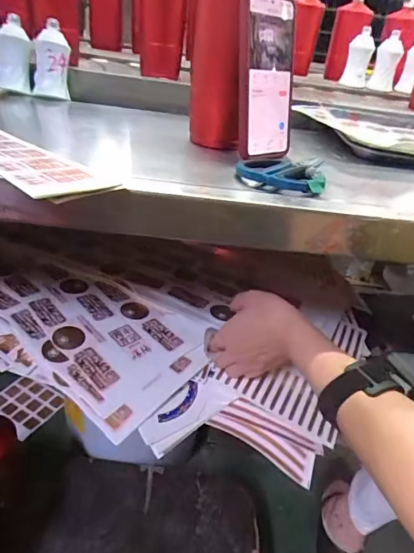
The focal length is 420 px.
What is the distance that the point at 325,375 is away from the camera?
358 mm

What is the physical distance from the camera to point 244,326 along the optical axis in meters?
0.465

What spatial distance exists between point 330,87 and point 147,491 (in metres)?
0.944

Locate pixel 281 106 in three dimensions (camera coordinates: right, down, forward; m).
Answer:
(0.088, -0.200, 0.499)

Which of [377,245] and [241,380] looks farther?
[241,380]

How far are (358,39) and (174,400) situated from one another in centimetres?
93.6

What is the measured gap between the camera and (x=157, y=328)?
1.869 feet

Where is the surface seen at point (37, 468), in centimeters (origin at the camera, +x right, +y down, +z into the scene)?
(-29.4, 33.2, 73.2)

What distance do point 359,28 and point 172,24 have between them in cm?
48.2

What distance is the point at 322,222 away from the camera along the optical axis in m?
0.373

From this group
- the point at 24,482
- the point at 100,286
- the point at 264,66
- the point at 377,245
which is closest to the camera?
the point at 377,245

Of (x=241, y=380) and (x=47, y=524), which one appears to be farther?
(x=47, y=524)

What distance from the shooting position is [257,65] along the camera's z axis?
45.5 cm

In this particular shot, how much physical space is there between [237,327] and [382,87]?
83.8 cm

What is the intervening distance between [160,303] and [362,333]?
1.054 ft

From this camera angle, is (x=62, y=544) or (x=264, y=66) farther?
(x=62, y=544)

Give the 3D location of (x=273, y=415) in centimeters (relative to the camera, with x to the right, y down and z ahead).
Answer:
(7.9, 16.4, 49.9)

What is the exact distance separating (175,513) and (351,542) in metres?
0.307

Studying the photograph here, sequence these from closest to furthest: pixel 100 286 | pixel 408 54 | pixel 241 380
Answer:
1. pixel 241 380
2. pixel 100 286
3. pixel 408 54

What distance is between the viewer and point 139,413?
474 millimetres

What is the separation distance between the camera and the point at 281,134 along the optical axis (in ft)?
1.679

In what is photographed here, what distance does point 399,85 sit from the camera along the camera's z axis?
3.322 feet

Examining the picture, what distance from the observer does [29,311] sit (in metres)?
0.556
